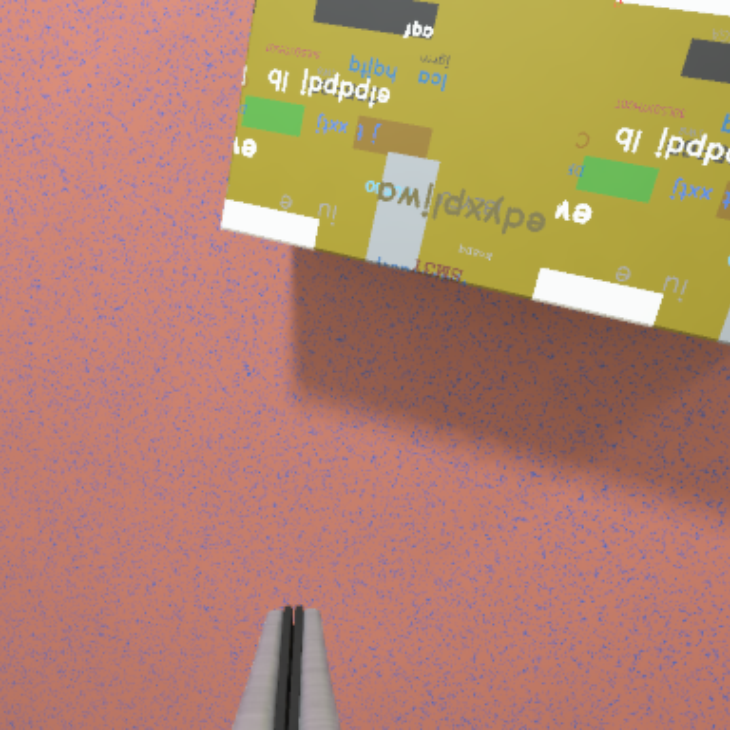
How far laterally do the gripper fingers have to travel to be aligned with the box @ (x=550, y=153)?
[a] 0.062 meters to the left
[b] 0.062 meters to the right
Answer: b
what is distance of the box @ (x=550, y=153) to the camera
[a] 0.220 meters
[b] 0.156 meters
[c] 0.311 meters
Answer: b
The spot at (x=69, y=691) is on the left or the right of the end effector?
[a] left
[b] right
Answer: a
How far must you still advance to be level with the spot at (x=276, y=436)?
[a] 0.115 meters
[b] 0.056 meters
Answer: a
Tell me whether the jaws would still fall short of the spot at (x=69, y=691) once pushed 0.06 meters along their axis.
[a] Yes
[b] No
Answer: a
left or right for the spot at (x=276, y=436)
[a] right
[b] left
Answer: b
